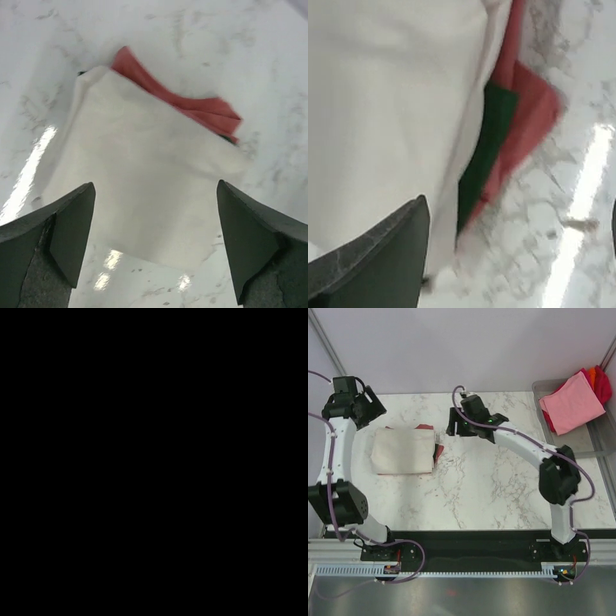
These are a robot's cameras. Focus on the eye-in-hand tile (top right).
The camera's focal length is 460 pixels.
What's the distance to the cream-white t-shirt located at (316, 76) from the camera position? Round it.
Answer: Relative to the camera, the cream-white t-shirt located at (316, 76) sits at a depth of 32 cm.
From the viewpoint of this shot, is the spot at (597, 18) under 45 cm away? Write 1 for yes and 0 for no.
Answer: 1
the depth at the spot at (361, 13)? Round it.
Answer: The spot at (361, 13) lies at roughly 29 cm from the camera.
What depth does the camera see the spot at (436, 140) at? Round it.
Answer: The depth of the spot at (436, 140) is 27 cm.
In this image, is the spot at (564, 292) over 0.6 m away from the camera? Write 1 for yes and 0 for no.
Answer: 0
